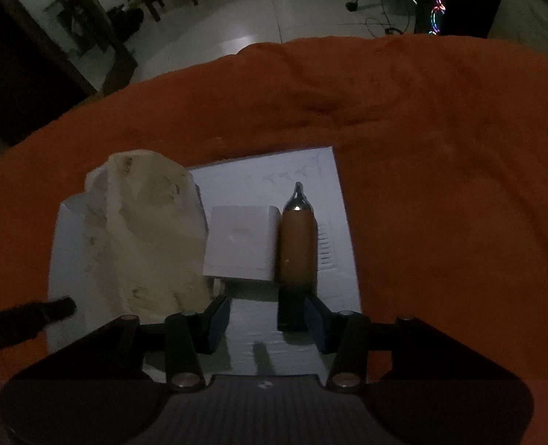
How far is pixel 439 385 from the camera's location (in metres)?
0.046

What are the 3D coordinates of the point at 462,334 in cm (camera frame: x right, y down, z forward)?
(17.5, 10.0, 19.2)

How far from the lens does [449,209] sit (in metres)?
0.235

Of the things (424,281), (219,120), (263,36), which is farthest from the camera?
(263,36)

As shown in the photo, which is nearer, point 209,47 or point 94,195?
point 94,195

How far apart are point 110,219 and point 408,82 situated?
359 mm

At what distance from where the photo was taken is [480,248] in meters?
0.215

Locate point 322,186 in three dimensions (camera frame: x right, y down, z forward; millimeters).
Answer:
(43, -32, 239)

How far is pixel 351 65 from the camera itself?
314 mm

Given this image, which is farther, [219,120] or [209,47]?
[209,47]

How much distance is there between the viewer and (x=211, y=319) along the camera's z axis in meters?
0.099

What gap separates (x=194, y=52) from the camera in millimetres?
1204

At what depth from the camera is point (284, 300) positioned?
0.620 ft

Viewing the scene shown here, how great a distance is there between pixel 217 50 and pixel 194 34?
0.334 m

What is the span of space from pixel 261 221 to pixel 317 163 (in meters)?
0.083

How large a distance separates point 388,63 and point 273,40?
1.034 meters

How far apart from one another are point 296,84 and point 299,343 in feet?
0.967

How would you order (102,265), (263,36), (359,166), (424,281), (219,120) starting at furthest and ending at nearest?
(263,36)
(219,120)
(359,166)
(424,281)
(102,265)

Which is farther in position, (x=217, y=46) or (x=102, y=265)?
(x=217, y=46)

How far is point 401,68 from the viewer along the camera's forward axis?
0.982 ft

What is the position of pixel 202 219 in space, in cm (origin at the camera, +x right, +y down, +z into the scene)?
(-6.1, -0.3, 22.7)

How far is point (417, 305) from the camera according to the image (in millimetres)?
212

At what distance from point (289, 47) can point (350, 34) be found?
958 mm
